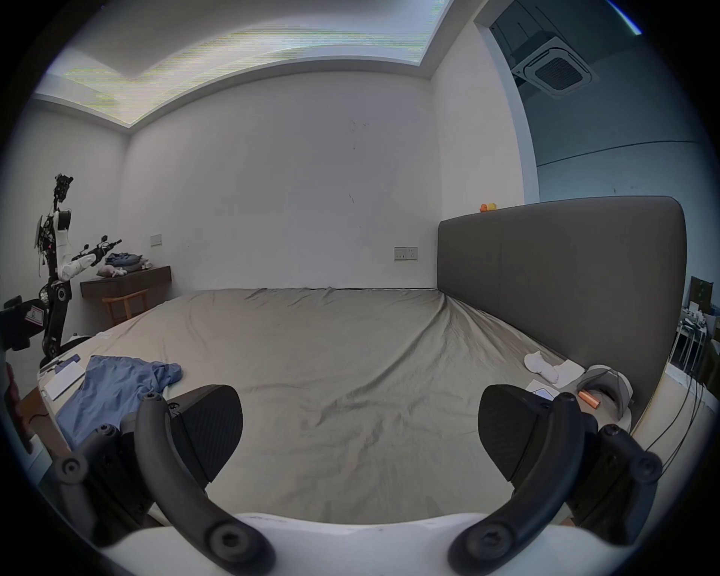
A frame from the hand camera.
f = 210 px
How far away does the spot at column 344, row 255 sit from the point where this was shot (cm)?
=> About 149.9 cm
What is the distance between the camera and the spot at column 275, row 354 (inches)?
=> About 24.0 in
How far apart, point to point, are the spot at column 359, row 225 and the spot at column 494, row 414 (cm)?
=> About 148.1 cm
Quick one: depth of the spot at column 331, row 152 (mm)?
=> About 1337 mm
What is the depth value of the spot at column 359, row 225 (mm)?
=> About 1464 mm
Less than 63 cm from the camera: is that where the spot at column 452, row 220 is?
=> No
